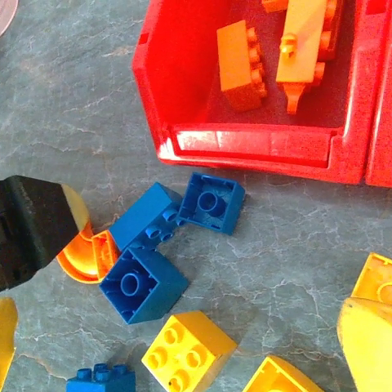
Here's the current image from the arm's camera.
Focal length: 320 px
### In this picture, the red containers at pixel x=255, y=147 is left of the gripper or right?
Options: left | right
right

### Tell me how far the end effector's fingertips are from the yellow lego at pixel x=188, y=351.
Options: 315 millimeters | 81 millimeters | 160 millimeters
81 millimeters

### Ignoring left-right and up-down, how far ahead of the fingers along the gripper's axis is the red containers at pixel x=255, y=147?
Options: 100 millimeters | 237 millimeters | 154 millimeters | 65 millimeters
100 millimeters

